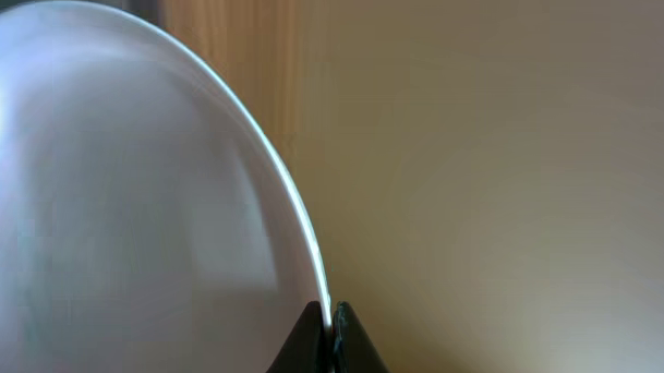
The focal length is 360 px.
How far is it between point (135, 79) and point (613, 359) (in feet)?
2.146

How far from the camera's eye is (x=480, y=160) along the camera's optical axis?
43.0 cm

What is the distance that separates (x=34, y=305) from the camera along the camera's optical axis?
0.131 meters

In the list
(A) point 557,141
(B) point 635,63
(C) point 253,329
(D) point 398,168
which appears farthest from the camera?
(D) point 398,168

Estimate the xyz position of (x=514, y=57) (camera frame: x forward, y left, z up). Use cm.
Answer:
(35.7, -18.4, 13.1)

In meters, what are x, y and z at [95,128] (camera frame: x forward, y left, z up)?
(0.127, 0.086, 0.021)

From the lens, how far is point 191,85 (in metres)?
0.117

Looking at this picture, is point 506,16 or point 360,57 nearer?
point 506,16

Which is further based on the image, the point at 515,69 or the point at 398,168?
the point at 398,168

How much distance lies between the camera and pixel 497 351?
0.589 metres

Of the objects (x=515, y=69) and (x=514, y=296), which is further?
(x=514, y=296)

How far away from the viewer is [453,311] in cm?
58.5

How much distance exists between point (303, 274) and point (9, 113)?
13.0 cm

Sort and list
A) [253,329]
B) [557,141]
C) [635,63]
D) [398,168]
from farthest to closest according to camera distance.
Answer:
[398,168] > [557,141] > [635,63] > [253,329]

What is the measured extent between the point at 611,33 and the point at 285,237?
1.208 ft

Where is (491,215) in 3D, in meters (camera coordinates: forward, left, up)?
(0.461, -0.207, -0.037)

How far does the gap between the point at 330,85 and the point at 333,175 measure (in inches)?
5.44

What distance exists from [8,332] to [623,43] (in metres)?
0.462

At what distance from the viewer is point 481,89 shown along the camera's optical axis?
1.267 ft

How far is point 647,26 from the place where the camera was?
11.97 inches

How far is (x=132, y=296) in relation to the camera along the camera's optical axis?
0.121 meters

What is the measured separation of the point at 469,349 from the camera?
0.618 meters

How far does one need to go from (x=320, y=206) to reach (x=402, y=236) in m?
0.141
